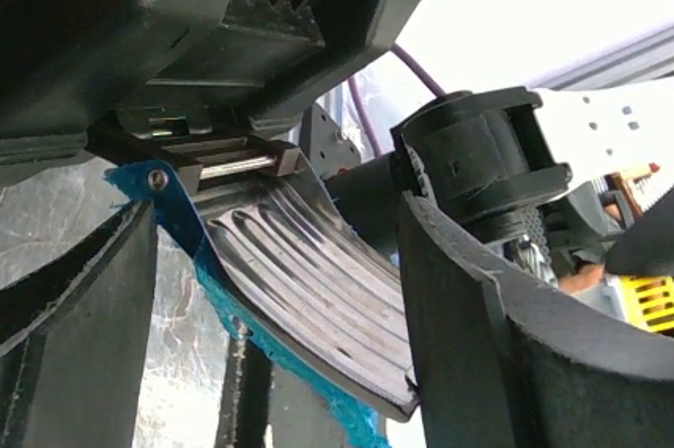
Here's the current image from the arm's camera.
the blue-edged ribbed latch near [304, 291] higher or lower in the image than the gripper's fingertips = lower
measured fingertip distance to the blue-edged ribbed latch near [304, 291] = 2.0 centimetres
